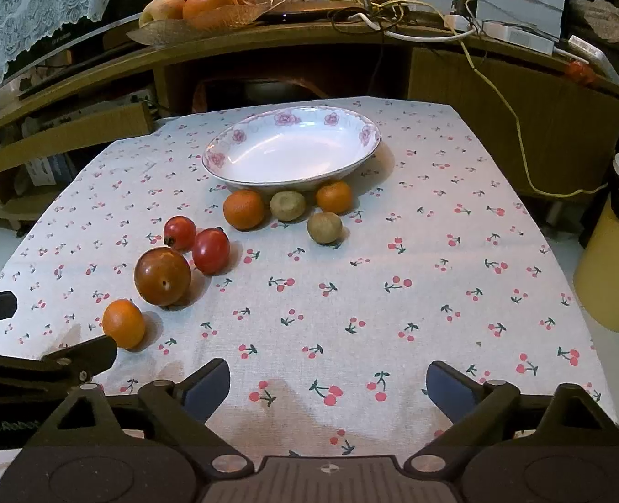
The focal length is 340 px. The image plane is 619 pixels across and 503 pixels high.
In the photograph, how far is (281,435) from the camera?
0.511 feet

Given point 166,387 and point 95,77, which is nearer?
point 166,387

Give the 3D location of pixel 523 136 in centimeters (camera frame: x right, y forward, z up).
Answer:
(35.0, 46.1, 20.2)

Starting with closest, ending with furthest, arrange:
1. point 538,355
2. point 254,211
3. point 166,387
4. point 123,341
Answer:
point 166,387 → point 538,355 → point 123,341 → point 254,211

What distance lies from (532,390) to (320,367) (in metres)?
0.127

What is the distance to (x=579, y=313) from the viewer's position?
181mm

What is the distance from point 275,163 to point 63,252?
0.810ft

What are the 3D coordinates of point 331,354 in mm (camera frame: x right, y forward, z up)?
(12, 190, -59)

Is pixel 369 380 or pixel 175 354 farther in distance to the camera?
pixel 175 354

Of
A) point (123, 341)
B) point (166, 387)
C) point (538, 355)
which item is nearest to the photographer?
point (166, 387)

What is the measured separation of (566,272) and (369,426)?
2.164 ft

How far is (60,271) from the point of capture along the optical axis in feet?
0.875

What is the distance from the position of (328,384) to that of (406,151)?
0.912 ft

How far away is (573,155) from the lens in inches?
18.01

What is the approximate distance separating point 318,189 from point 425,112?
0.272 metres

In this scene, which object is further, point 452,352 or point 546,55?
point 546,55

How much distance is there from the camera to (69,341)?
20.8 centimetres

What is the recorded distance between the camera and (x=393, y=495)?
44 mm

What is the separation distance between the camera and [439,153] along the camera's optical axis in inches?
13.87

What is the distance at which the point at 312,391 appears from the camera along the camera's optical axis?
173 mm

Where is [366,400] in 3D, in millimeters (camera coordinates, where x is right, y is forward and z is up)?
(30, 166, -79)

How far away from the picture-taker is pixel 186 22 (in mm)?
382

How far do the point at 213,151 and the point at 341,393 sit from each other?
0.919ft
